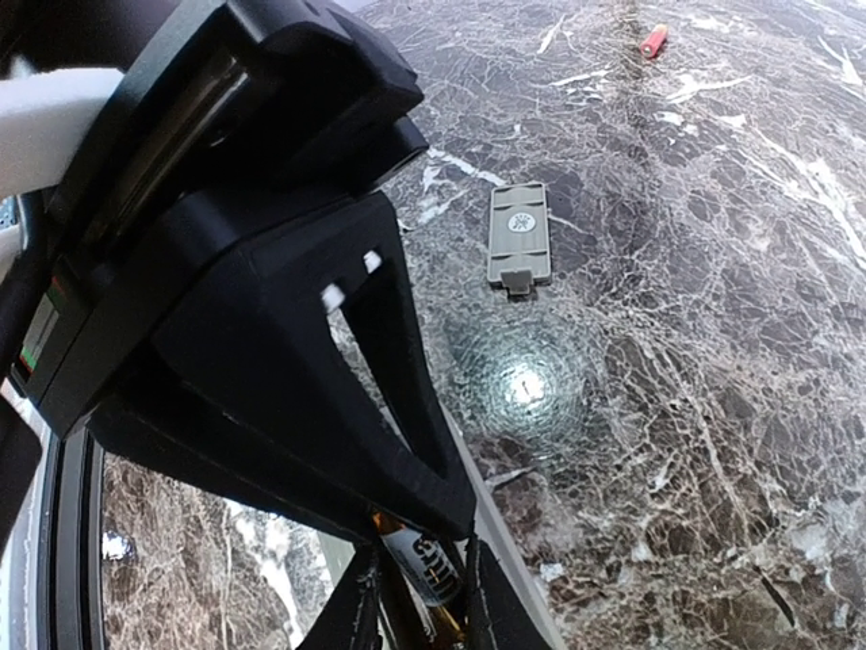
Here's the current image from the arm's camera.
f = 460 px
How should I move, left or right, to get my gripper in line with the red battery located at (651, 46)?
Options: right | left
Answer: right
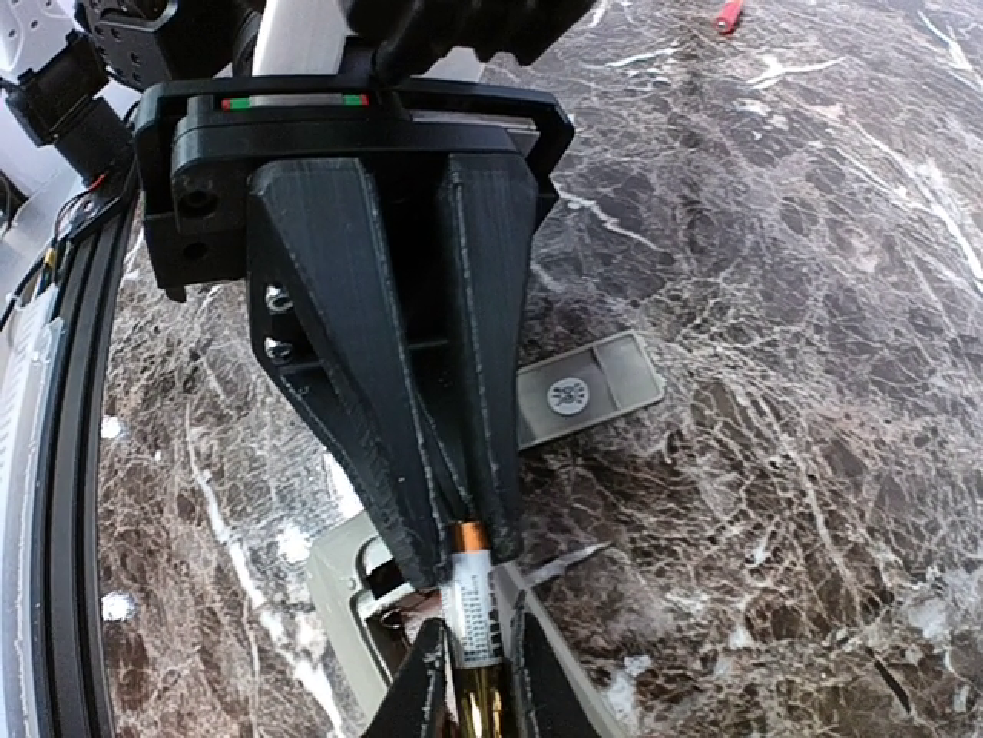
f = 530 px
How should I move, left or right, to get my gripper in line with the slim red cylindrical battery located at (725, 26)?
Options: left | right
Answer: right
